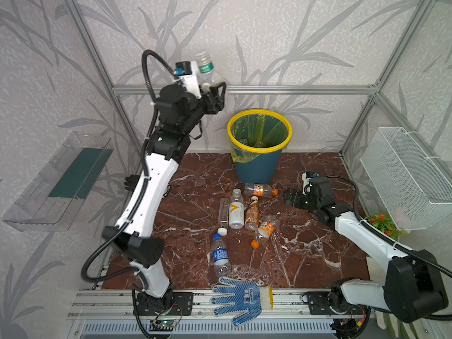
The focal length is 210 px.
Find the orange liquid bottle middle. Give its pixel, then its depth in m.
(252, 214), 0.920 m
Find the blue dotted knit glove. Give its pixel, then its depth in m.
(250, 298), 0.759 m
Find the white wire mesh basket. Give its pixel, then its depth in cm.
(410, 179), 65.7 cm
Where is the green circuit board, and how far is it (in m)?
(157, 325), 0.732 m
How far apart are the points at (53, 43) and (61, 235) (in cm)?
62.7
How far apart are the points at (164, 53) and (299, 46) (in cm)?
54.8
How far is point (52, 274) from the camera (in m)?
0.660
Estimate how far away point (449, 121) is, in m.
0.676
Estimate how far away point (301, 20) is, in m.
0.796
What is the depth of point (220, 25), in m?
0.798
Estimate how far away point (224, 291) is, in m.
0.777
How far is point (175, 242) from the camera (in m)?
0.898
